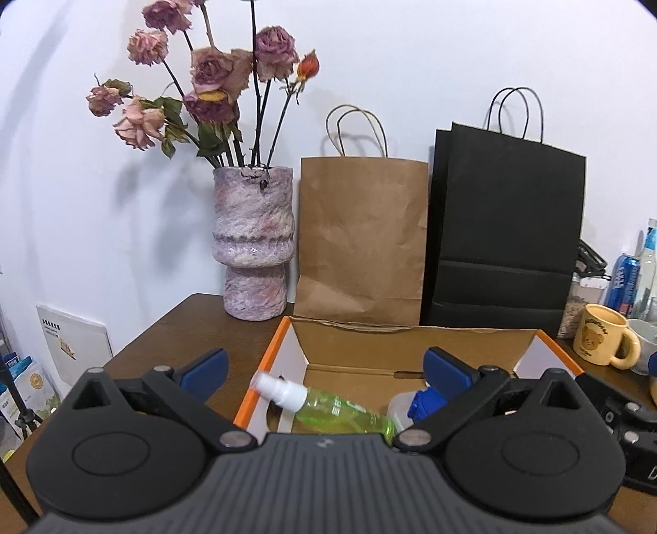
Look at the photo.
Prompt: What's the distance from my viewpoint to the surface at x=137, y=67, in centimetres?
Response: The surface at x=137, y=67 sits about 47.0 cm away.

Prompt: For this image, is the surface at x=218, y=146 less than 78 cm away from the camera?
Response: Yes

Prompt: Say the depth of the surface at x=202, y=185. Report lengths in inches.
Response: The depth is 21.5 in.

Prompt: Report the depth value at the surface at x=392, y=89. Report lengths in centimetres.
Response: I'd say 45.3 cm.

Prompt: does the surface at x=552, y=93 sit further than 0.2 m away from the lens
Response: Yes

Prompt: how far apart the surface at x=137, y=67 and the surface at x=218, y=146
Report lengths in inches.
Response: ~15.1 in

